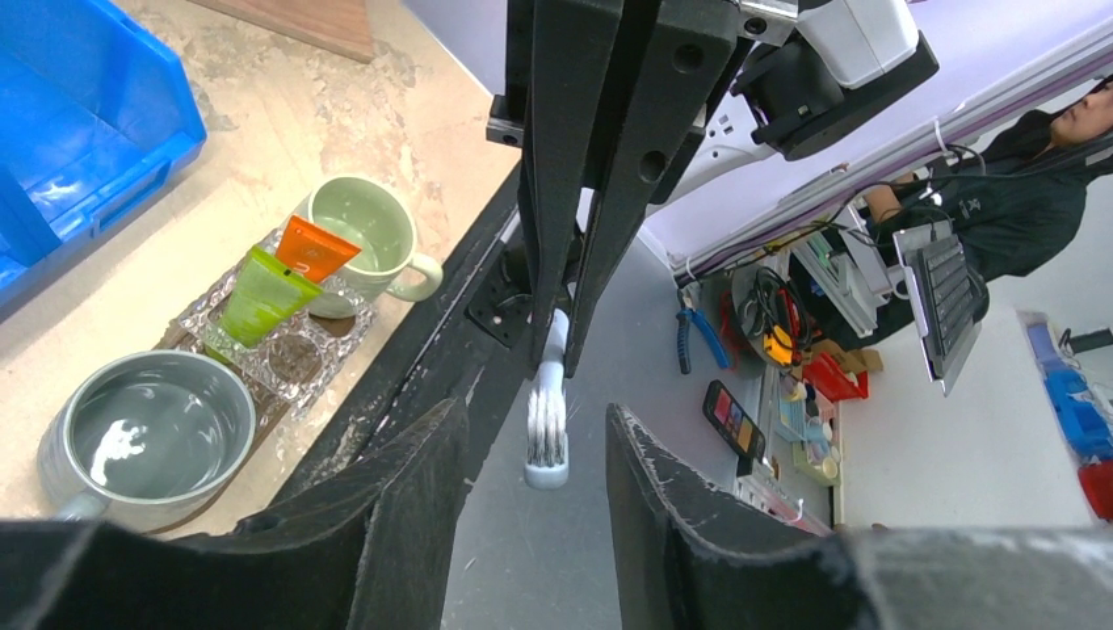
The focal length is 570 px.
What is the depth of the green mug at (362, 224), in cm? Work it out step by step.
Real size ≈ 12.9 cm
Edge pixels: (332, 177), (411, 301)
Size in pixels = √((411 - 332)² + (301 - 177)²) = 147 px
Distance = focal length × real size / size in pixels = 570 × 12.9 / 147 = 50.0 cm
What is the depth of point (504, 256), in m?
0.70
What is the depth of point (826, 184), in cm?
78.5
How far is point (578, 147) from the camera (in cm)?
16.4
